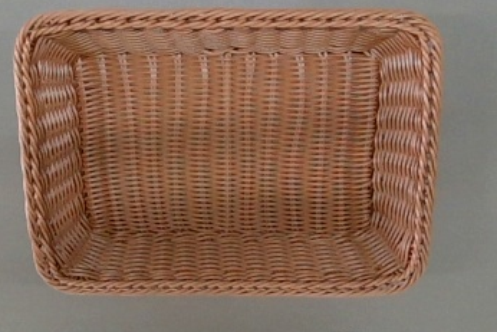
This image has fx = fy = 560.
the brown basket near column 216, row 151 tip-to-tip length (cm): 33.8
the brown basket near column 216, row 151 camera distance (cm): 51.6
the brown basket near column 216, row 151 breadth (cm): 23.8
